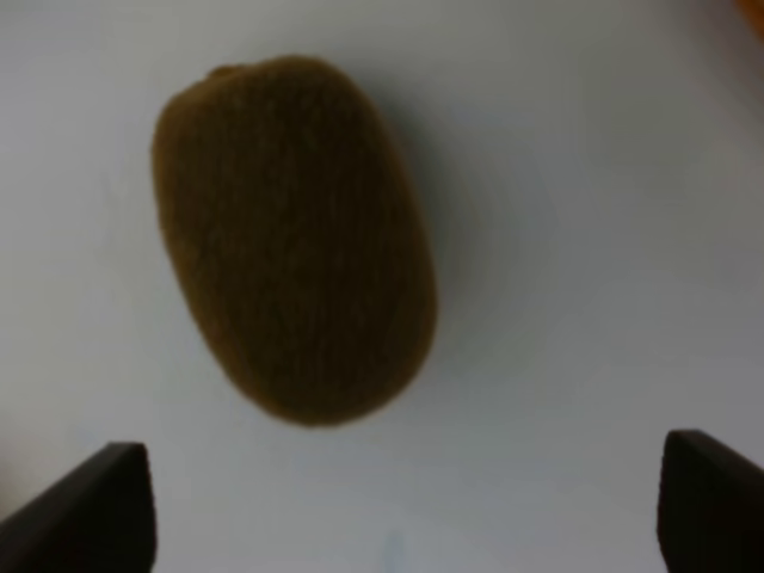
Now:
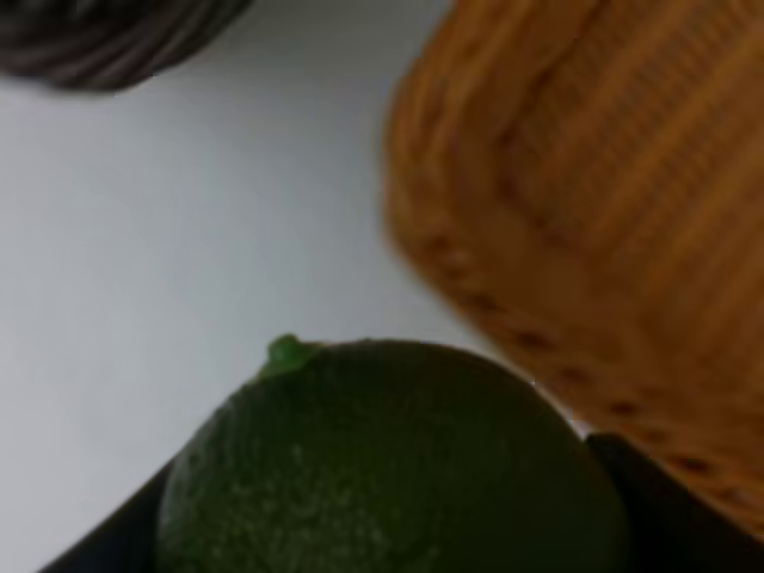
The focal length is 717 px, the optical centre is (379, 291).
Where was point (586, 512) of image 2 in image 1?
on the gripper
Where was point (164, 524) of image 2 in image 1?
on the gripper
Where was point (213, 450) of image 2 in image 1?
on the gripper
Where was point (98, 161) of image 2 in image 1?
out of view
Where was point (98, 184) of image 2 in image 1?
out of view
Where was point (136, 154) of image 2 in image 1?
out of view
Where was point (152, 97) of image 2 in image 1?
out of view
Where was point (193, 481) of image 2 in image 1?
on the gripper
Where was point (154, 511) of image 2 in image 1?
on the gripper
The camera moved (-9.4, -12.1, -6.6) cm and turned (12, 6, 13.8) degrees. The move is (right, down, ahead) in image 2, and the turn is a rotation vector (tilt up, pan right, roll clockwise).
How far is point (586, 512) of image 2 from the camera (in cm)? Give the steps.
Match in image 1: it moves with the camera, so can't triangulate
Estimated depth ≈ 8.5 cm
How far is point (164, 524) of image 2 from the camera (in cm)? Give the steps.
Match in image 1: it moves with the camera, so can't triangulate
Estimated depth ≈ 8.7 cm
